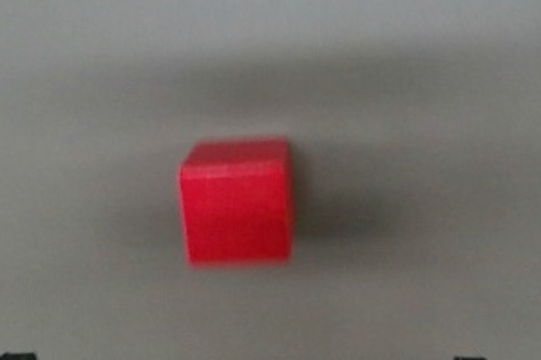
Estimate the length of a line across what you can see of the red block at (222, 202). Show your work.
Physical span ≈ 5.2 cm
Endpoints: (180, 205), (293, 199)
Span in pixels = √((293 − 180)² + (205 − 199)²) = 113 px
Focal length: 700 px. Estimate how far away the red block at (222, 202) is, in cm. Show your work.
Depth = focal length × physical span ÷ span in pixels = 700 × 5.2 ÷ 113 = 32.2 cm
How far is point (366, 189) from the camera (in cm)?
36.8
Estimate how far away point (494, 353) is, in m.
0.38
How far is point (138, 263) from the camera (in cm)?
38.3
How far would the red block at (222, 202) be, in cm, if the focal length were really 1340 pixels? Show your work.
Depth = focal length × physical span ÷ span in pixels = 1340 × 5.2 ÷ 113 = 61.7 cm
